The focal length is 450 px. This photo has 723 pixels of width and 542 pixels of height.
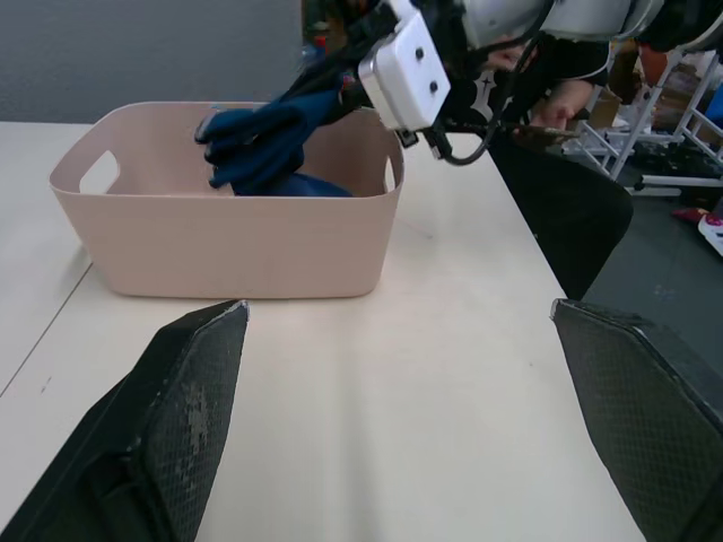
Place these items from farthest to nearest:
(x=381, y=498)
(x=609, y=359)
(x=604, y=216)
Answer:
1. (x=604, y=216)
2. (x=381, y=498)
3. (x=609, y=359)

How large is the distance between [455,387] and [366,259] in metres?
0.101

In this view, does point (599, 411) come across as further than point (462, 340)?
No

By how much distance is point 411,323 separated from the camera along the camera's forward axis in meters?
0.325

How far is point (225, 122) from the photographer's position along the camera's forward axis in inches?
11.21

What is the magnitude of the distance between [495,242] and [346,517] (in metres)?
0.267

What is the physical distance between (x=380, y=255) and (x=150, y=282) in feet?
0.527

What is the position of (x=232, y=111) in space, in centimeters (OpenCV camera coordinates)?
(-8.2, -10.3, 28.7)

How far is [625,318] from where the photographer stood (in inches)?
3.07

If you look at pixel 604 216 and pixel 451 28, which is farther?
pixel 604 216

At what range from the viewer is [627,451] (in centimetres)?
7.3

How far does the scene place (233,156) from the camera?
30.1cm

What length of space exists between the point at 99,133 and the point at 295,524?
11.90 inches

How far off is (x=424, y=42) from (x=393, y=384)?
0.642ft

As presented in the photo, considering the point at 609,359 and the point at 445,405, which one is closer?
the point at 609,359

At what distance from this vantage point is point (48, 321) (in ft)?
1.024

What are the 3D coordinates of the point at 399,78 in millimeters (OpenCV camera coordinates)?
(19, -89, 207)

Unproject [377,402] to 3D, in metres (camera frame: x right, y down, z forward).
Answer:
(0.011, 0.080, 0.274)

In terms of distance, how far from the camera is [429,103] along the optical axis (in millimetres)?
224

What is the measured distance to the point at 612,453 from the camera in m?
0.077

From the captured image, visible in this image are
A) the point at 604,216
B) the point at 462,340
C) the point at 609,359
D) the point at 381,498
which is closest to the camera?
the point at 609,359

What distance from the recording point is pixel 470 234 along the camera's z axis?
412mm
